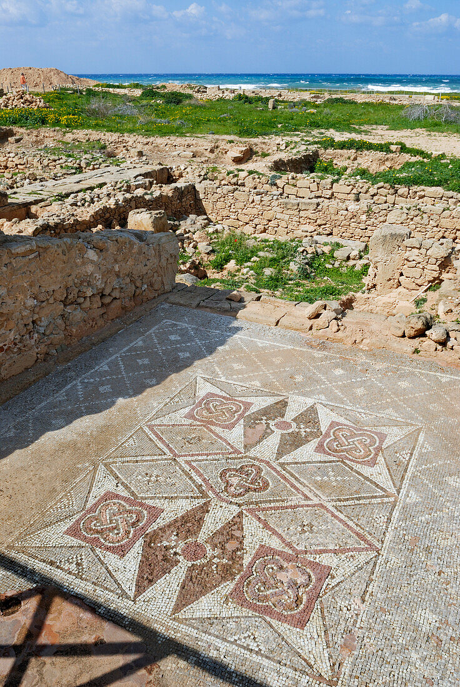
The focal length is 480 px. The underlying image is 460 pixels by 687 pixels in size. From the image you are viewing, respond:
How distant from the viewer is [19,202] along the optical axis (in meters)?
9.95

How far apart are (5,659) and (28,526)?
882 millimetres

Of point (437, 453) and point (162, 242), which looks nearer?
point (437, 453)

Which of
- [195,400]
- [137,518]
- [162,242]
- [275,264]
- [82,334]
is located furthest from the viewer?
[275,264]

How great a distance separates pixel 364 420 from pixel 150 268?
364 centimetres

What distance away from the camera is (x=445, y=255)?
25.8ft

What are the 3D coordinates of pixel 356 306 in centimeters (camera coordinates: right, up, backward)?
(222, 64, -841)

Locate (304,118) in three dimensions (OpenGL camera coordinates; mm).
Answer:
(3499, 10555, -22469)

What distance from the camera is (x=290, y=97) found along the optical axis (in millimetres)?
33406

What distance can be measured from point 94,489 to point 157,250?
3927mm

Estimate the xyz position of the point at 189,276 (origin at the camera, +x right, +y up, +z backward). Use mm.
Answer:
(-702, 1159, -8352)

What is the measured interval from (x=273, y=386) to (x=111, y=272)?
2501 mm

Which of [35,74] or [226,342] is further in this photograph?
[35,74]

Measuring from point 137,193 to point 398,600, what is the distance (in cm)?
1094

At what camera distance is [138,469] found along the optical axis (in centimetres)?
367

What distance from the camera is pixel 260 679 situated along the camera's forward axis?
7.66 feet

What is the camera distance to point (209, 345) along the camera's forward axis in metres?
5.52

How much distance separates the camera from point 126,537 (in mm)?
3107

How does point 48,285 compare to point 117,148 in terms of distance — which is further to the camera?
point 117,148

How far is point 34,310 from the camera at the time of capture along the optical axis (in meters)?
4.88

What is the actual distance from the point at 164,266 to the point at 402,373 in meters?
3.59

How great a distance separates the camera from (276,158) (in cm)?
1535

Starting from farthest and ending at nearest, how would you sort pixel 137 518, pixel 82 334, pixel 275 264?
pixel 275 264 > pixel 82 334 > pixel 137 518
